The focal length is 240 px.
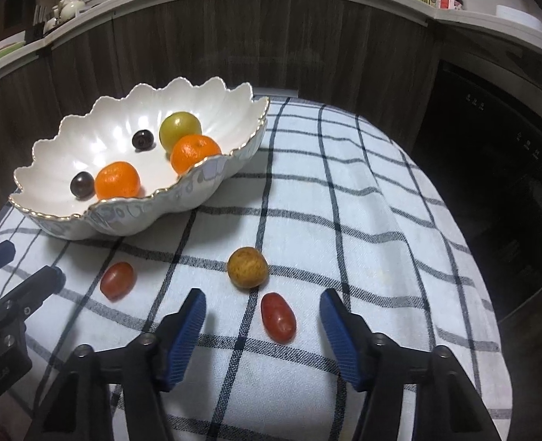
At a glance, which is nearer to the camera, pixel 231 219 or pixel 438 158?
pixel 231 219

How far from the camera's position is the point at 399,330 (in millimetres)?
120

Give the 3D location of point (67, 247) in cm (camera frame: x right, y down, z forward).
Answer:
(-18.9, 2.3, 15.8)

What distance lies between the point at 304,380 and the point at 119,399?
0.110 meters

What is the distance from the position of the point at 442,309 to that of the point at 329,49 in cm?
66.8

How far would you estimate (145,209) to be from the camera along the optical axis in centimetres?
12.6

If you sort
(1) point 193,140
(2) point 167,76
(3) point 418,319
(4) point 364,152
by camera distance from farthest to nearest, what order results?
(2) point 167,76
(4) point 364,152
(1) point 193,140
(3) point 418,319

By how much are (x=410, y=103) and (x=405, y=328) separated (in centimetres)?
74.0

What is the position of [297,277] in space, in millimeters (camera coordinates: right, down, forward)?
(18, 38, 153)

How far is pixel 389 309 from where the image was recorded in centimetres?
13.4

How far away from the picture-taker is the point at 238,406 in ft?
0.311

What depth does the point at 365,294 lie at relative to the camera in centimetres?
14.3

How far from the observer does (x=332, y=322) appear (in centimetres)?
9.6

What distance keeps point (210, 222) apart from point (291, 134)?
17.9 cm

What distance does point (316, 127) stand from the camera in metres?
0.315

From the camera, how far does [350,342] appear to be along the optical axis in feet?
0.245

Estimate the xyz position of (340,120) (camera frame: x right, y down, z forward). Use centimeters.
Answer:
(10.8, -15.6, 33.5)

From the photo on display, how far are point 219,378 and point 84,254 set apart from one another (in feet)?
0.503

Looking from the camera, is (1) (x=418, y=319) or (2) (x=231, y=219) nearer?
(1) (x=418, y=319)

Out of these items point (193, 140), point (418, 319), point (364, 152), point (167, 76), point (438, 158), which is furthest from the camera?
point (167, 76)

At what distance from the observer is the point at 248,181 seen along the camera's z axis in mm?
226

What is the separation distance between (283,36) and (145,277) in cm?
66.5

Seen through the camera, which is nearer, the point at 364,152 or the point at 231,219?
the point at 231,219
